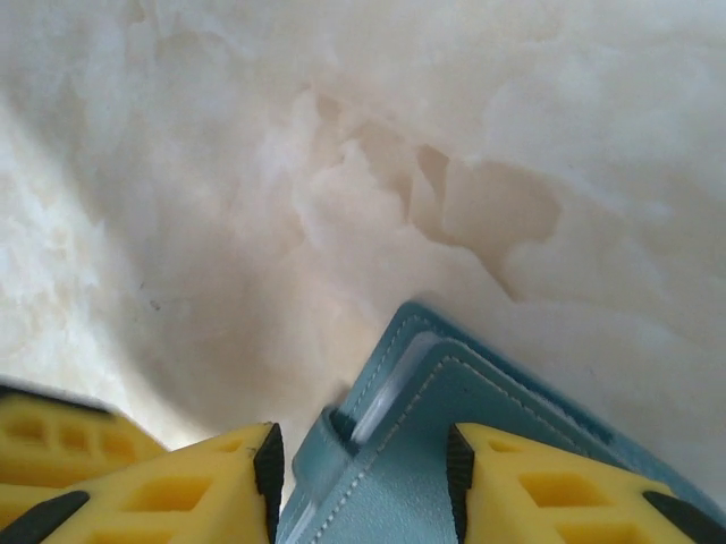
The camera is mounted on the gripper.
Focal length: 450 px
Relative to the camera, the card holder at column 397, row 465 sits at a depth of 96 mm.
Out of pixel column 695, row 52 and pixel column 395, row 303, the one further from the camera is pixel column 395, row 303.
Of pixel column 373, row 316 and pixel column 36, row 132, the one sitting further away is pixel column 36, row 132.
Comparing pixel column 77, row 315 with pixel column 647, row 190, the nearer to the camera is pixel column 647, row 190.
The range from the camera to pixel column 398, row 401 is 92 mm.
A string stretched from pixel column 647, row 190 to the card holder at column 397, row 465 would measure 79 mm.
